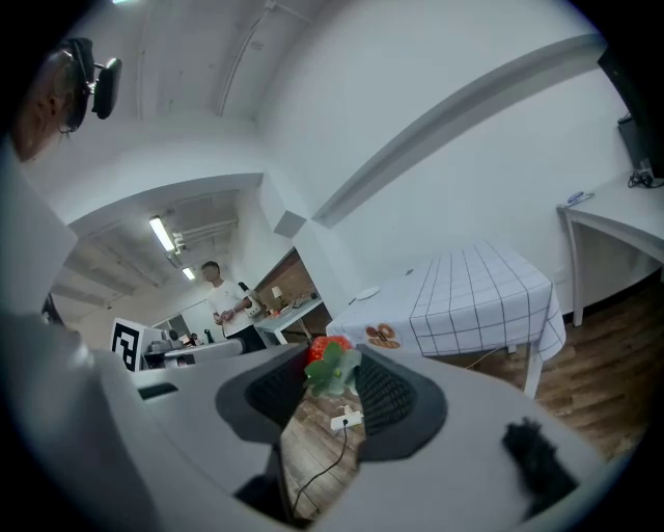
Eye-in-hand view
Query: Tell me the distance from the camera to the spot at pixel (221, 169). Report lengths in cm. Reply in plain English.
Result: Relative to the camera, the spot at pixel (221, 169) sits at a depth of 111 cm.
Query: Report the depth value at the spot at pixel (210, 154). Report lengths in cm. Reply in plain English.
Result: In this image, the depth of the spot at pixel (210, 154) is roughly 106 cm.
Query: Work out how far the spot at pixel (220, 197) is from the camera's viewpoint. Report lengths in cm. Reply in plain English.
Result: The camera sees the spot at pixel (220, 197) at a depth of 236 cm.
